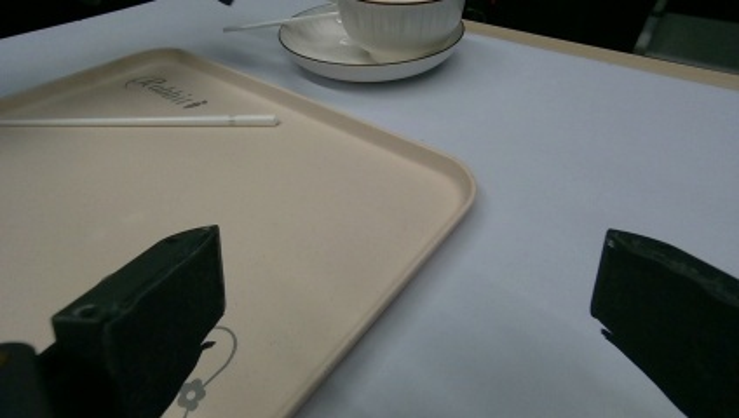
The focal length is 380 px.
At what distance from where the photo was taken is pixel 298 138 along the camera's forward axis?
280 mm

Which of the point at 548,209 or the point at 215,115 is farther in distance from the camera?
the point at 215,115

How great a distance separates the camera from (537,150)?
0.26m

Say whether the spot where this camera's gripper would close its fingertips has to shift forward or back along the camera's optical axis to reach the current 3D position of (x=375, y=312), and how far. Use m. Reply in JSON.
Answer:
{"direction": "forward", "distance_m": 0.057}

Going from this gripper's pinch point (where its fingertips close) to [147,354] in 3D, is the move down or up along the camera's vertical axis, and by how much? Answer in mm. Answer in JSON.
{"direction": "down", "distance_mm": 18}

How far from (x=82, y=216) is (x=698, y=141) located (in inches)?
16.16

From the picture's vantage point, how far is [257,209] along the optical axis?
0.23 m

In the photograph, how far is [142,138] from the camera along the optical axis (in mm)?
292

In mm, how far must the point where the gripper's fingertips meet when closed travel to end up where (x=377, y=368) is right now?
78

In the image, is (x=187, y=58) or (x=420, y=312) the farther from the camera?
(x=187, y=58)

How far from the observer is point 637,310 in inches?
3.00

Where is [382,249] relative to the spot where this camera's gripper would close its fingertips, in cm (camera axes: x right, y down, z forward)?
(-0.1, 1.6, 9.1)

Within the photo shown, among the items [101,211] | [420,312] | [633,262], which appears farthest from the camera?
[101,211]

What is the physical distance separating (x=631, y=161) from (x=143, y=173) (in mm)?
331

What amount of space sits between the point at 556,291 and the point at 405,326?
76mm

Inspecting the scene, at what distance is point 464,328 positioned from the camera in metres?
0.17

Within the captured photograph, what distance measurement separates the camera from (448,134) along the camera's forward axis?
0.922ft

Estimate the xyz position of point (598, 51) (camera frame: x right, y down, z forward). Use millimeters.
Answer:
(225, -154, 368)

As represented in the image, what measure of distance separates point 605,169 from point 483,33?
0.23 m

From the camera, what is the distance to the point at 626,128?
0.912 ft

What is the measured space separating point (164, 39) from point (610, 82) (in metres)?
0.47

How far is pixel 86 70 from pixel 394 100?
11.70 inches

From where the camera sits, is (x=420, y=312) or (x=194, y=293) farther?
(x=420, y=312)

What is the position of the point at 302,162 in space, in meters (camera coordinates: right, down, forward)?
(-0.046, -0.031, 0.260)

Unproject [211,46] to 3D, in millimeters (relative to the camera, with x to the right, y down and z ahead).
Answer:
(-176, -182, 422)

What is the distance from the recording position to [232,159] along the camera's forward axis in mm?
267

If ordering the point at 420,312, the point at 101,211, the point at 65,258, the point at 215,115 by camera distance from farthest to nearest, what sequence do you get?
the point at 215,115
the point at 101,211
the point at 65,258
the point at 420,312
